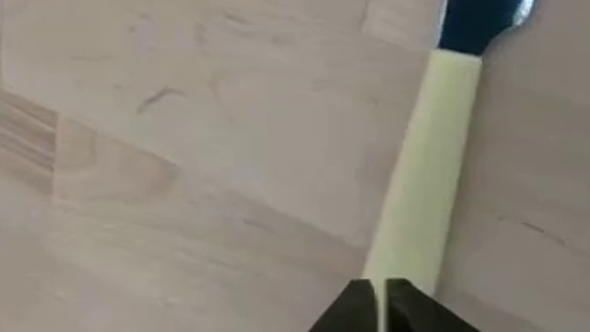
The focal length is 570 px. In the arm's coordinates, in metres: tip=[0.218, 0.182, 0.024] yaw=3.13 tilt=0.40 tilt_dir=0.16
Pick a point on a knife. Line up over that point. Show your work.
Knife: pixel (433, 149)
Going straight down, the gripper lands at: (405, 250)
Gap right in the image ≈ 0.005 m
Gap up in the image ≈ 0.024 m
Image right, in the arm's axes = (cos(yaw), sin(yaw)) = (cos(3.13), sin(3.13)) = (-1.000, 0.012)
Image up, in the arm's axes = (-sin(yaw), cos(yaw)) = (-0.012, -1.000)
Move = gap right · image right + gap up · image up = 0.005 · (-1.000, 0.012) + 0.024 · (-0.012, -1.000) = (-0.005, -0.024) m
Target = tip + move = (0.218, 0.182) + (-0.005, -0.024) = (0.213, 0.158) m
Length of the move = √((-0.005)² + (-0.024)²) = 0.025 m
Lined up to begin with (within 0.02 m)? 0.025 ≥ 0.02, so no
